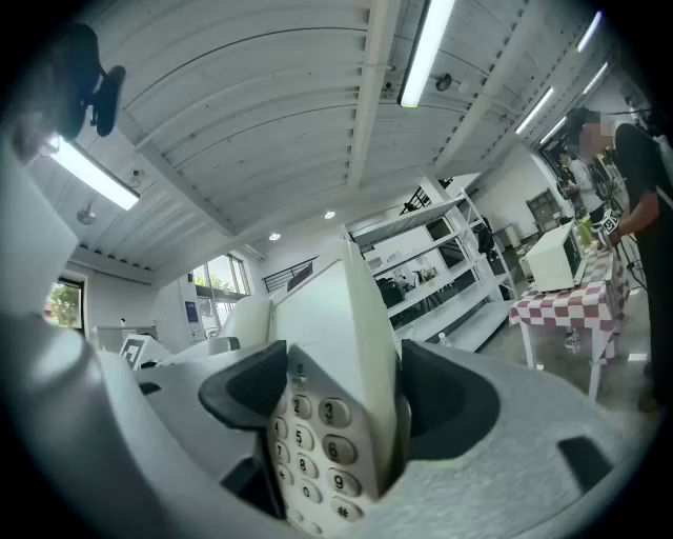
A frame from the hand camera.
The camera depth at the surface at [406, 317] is 11.1ft.
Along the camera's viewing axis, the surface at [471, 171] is 9.0ft out.
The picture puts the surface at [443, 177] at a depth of 8.6ft.
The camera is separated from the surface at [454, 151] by 6.7ft.
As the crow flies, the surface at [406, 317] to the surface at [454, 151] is 11.6ft.
